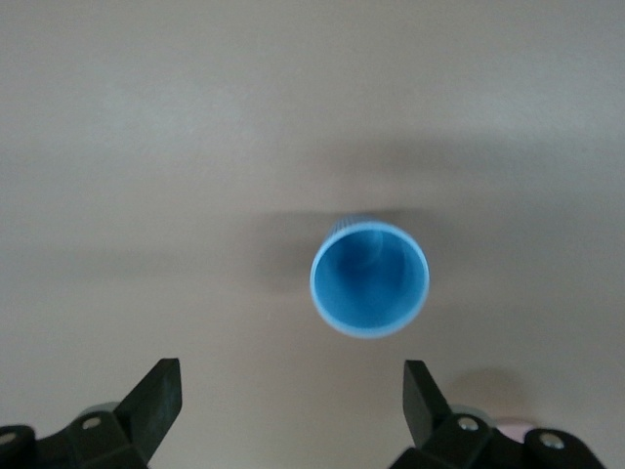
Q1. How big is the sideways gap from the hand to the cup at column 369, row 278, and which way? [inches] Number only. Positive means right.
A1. 2.4

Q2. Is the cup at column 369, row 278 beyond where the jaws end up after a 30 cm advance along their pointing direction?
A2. nope

